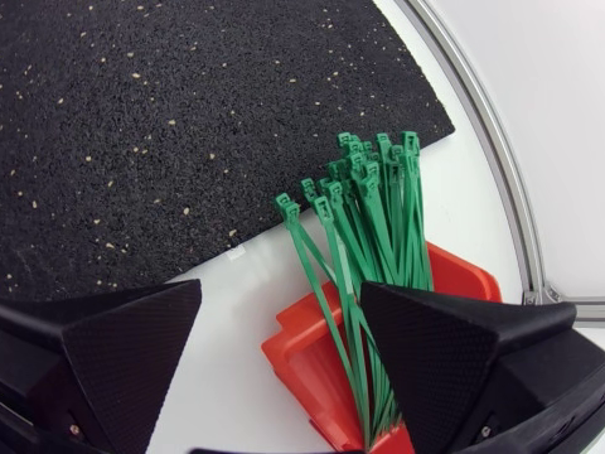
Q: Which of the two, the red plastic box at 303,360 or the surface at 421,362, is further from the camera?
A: red plastic box at 303,360
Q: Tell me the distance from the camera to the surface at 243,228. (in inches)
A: 8.4
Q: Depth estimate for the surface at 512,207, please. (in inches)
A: 14.8
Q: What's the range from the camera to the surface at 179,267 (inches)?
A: 7.6
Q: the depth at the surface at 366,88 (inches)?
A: 10.7
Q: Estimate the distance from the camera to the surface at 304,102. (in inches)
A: 9.5
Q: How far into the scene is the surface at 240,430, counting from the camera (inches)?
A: 8.1
